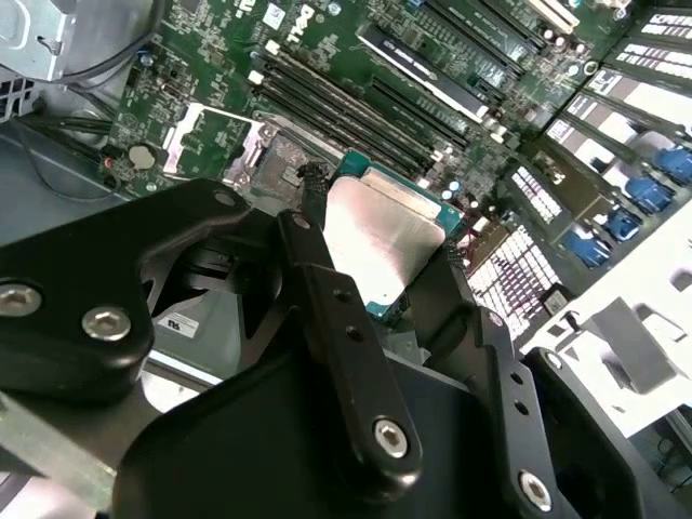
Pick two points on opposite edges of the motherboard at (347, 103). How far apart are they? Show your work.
Real size ≈ 33.8 cm
Edges: (121, 103), (564, 103)
Size in the image = 564 - 121 = 443 px
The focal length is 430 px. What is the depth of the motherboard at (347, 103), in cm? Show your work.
Depth = focal length * real size / size in the image = 430 * 33.8 / 443 = 32.8 cm
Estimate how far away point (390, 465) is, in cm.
5.8
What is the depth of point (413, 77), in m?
0.246
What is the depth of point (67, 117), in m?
0.343
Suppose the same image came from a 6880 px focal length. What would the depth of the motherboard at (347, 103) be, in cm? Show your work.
Depth = focal length * real size / size in the image = 6880 * 33.8 / 443 = 524.9 cm
